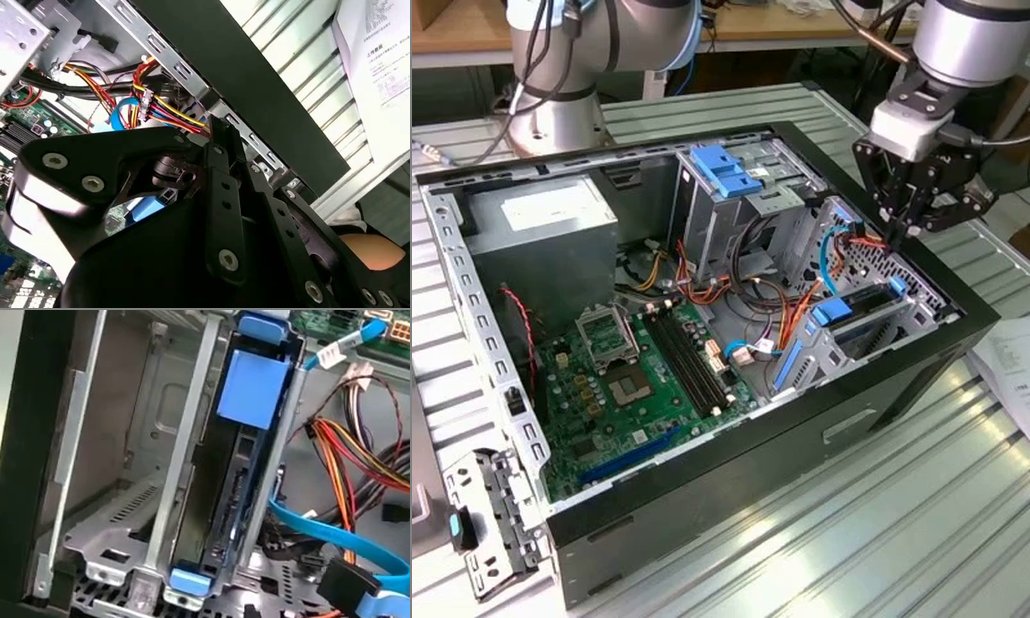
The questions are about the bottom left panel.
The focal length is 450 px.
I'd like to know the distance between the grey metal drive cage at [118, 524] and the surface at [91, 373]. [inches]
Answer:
about 3.7 in
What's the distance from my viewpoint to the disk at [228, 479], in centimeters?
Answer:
about 18.3 cm
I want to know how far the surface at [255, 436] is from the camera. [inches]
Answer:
about 7.0 in
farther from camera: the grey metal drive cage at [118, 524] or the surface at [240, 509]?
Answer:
the grey metal drive cage at [118, 524]
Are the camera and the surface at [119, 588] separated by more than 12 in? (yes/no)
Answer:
no
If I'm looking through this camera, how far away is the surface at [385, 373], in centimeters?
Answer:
about 30.4 cm
